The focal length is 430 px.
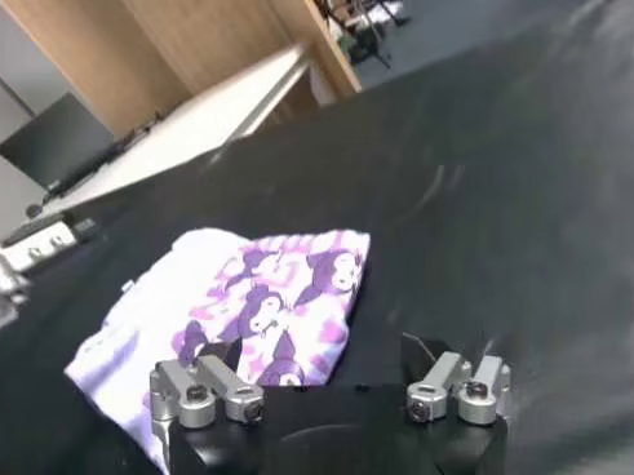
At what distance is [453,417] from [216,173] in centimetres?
60.3

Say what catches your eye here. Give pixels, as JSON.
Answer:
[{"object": "shirt", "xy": [262, 302]}]

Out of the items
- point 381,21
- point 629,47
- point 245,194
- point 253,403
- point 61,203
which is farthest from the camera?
point 381,21

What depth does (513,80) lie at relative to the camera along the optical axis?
0.39m

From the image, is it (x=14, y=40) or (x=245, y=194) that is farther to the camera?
(x=14, y=40)

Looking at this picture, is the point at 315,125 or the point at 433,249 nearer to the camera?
the point at 433,249

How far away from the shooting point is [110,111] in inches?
81.29

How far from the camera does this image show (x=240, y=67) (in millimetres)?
1614

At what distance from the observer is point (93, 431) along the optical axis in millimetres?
343

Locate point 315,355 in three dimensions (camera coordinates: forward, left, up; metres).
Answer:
(0.244, 0.001, -0.068)

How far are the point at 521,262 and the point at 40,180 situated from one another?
5.933 feet

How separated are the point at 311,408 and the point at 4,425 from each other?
18.21 inches

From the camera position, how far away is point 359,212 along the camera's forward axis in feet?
1.23

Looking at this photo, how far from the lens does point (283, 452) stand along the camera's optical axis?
0.424 feet

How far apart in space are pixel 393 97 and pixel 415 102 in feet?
0.15

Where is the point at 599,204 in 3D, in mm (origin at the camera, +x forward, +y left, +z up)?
(244, -160, 19)

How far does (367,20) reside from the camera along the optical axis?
3770 millimetres

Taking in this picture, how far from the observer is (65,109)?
1.49 metres
